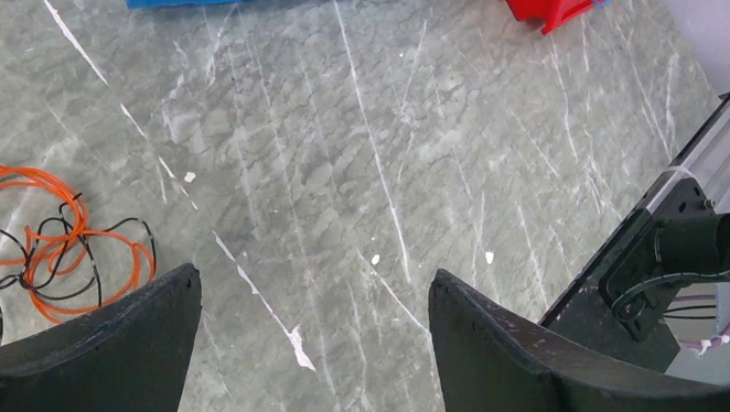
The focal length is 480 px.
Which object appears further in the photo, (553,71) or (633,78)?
(633,78)

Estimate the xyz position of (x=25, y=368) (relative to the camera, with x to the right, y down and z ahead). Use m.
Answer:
(-0.050, 0.024, 0.065)

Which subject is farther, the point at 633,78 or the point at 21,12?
the point at 633,78

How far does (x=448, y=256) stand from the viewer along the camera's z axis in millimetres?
381

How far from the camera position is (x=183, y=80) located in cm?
31.1

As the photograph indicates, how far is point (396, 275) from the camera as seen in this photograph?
356 mm

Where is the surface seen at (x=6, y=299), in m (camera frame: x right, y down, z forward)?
(-0.195, 0.050, 0.243)

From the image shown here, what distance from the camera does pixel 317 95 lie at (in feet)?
1.165

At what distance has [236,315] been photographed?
298 mm

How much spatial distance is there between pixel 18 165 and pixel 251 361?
0.180 m

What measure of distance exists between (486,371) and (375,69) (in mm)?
324

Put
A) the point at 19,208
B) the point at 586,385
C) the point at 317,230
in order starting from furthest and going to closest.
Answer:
1. the point at 317,230
2. the point at 19,208
3. the point at 586,385

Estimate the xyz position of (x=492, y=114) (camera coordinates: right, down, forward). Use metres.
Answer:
(0.112, -0.081, 0.432)

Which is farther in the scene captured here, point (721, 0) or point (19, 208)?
point (721, 0)

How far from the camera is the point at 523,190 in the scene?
0.432 metres

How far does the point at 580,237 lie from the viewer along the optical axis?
0.454 metres

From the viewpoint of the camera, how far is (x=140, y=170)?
11.34 inches

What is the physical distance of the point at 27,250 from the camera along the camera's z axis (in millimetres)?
250

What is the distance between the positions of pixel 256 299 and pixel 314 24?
8.31 inches

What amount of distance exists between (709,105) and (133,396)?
0.706m

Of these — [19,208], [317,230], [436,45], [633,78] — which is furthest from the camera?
[633,78]

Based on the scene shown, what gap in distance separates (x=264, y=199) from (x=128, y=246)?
0.093 metres

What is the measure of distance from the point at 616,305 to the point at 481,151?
0.192 meters
